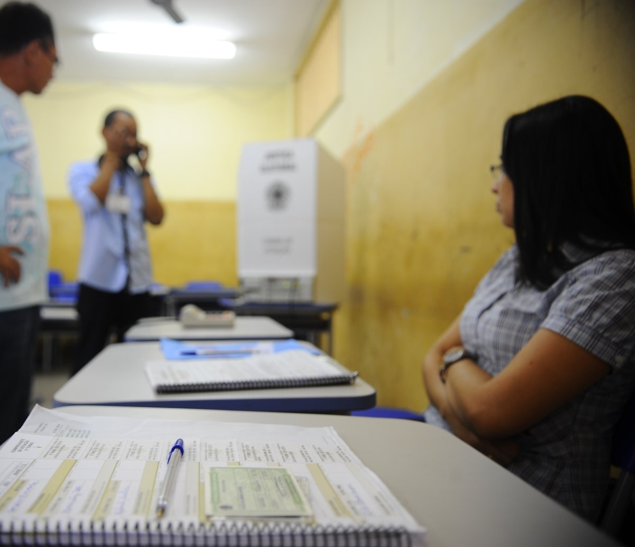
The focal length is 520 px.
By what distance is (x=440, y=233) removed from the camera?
7.23ft

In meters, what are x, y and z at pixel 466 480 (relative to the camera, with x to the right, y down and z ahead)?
(0.16, 0.22, 0.57)

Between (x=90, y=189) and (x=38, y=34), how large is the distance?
0.80 m

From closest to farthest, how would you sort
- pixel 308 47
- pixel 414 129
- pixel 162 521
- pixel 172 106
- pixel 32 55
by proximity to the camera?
pixel 162 521 < pixel 32 55 < pixel 414 129 < pixel 308 47 < pixel 172 106

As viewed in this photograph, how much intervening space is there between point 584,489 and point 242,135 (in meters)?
5.59

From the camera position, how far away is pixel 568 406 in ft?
3.23

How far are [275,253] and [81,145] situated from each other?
12.7 ft

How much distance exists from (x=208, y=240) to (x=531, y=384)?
17.4 ft

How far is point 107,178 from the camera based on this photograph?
94.4 inches

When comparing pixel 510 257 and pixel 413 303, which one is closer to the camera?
pixel 510 257

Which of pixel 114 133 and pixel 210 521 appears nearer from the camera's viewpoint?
pixel 210 521

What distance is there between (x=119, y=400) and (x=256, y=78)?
5558 mm

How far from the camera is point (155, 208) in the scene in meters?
2.62

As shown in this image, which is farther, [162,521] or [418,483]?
[418,483]

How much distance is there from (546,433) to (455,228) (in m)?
1.16

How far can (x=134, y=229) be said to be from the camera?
2.53m

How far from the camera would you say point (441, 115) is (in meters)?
2.20

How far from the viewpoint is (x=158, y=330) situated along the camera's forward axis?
5.79 ft

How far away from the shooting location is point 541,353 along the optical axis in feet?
3.05

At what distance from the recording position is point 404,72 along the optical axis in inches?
104

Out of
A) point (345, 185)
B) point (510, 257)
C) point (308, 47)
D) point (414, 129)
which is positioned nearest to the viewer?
point (510, 257)

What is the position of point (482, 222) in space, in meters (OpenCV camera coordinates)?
(0.58, -0.18, 1.85)

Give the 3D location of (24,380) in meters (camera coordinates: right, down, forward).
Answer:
(-0.96, 0.35, 1.72)
